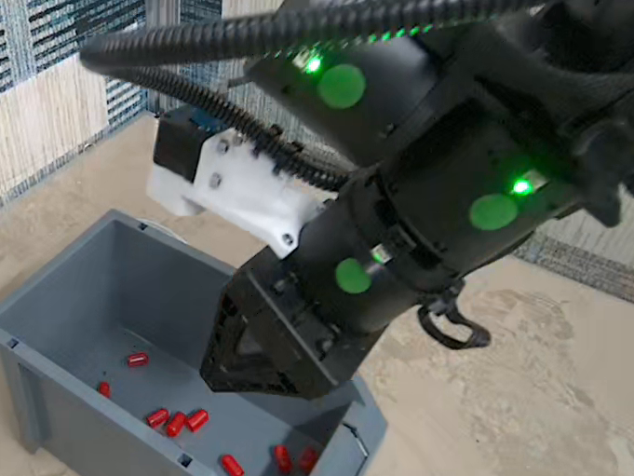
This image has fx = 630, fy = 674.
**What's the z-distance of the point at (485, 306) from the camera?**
About 0.645 meters.

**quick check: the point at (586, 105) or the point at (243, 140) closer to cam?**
The point at (586, 105) is closer.

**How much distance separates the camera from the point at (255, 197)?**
0.311 meters, roughly.

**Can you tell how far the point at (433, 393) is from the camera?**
It's roughly 0.556 meters from the lens.

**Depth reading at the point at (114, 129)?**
It's roughly 0.827 meters from the lens.

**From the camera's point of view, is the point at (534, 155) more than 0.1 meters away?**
Yes

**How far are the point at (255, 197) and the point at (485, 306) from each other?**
approx 0.385 meters

